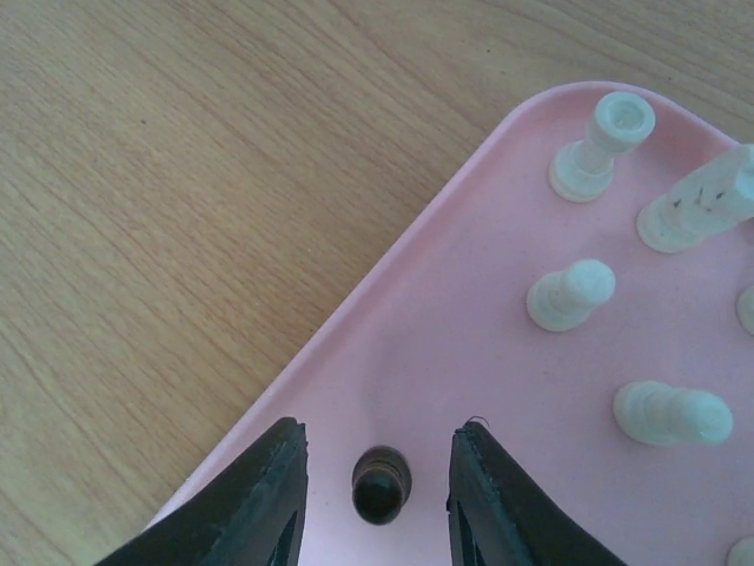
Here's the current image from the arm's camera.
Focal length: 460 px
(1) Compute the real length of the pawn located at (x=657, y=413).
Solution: Approximately 2.7 cm.
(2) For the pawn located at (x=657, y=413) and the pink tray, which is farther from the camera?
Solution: The pink tray.
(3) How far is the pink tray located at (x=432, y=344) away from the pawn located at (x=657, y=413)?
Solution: Approximately 5.5 cm.
